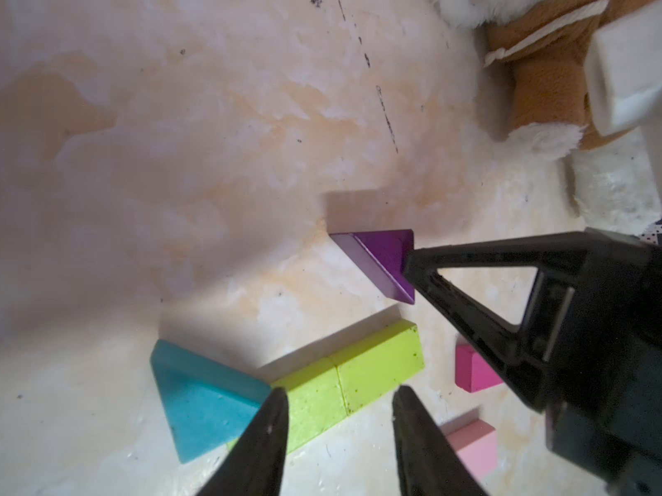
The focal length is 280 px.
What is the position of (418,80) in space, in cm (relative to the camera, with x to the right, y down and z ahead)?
(6.3, -11.2, 19.5)

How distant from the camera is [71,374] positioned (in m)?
0.117

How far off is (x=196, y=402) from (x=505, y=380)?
0.405 ft

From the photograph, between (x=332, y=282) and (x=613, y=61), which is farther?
(x=332, y=282)

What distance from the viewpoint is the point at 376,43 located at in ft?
0.589

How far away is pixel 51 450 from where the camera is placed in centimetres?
11.5

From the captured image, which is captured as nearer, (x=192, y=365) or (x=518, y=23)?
(x=192, y=365)

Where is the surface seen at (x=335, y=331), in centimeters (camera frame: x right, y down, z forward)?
(0.3, 4.7, 16.9)

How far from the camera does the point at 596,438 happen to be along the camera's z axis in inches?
3.24

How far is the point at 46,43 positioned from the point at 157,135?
4.6 centimetres

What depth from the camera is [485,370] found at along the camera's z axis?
0.207 meters

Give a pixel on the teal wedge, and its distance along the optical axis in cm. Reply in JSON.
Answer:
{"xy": [200, 399], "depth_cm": 11.1}

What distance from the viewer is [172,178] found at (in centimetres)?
13.2

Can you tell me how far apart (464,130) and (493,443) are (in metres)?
0.228

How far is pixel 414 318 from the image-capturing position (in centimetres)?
19.5

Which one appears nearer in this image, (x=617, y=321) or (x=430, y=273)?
(x=617, y=321)

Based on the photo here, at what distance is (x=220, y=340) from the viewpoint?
0.141m

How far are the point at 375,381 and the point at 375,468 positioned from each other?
6.4 cm

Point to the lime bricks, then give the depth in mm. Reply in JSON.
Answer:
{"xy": [351, 382], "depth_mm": 156}
